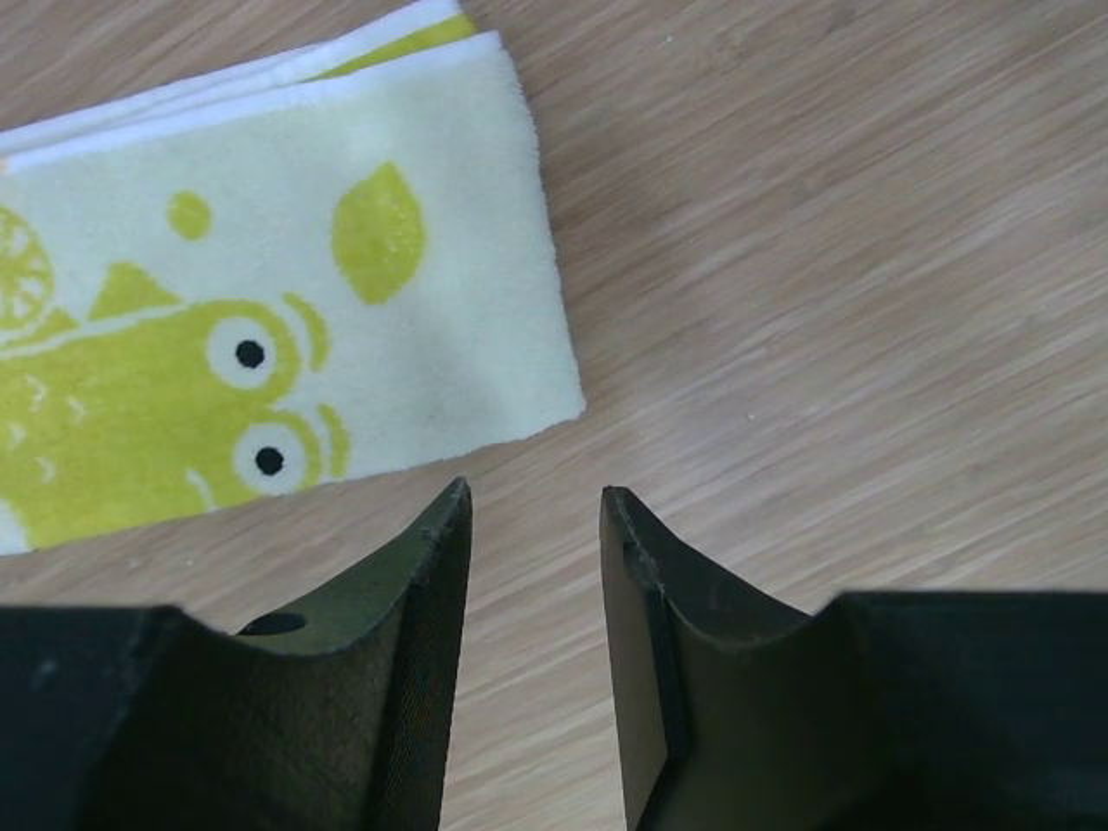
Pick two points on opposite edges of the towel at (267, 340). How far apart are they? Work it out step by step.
Real span ~ 13.1 cm
Edge pixels: (209, 76), (300, 488)
Span in pixels = sqrt((300 - 209)**2 + (488 - 76)**2) = 422 px
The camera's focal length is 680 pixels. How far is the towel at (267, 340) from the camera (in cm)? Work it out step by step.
Distance from the camera = focal length * real span / span in pixels = 680 * 13.1 / 422 = 21.1 cm
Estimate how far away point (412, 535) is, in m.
0.113
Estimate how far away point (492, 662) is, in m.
0.255
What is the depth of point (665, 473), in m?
0.235
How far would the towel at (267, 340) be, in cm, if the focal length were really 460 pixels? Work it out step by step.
Distance from the camera = focal length * real span / span in pixels = 460 * 13.1 / 422 = 14.3 cm
